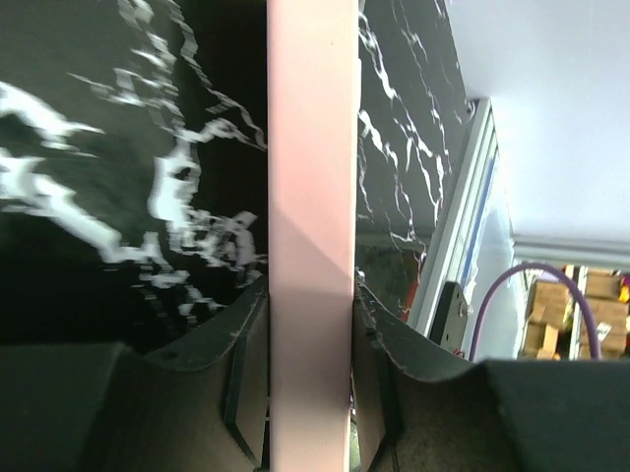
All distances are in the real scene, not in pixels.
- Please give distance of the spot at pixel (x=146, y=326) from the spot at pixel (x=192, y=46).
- 3 in.
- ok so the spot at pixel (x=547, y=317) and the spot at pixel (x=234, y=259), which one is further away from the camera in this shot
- The spot at pixel (x=547, y=317).
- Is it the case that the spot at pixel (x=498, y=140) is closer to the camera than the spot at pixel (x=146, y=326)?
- No.
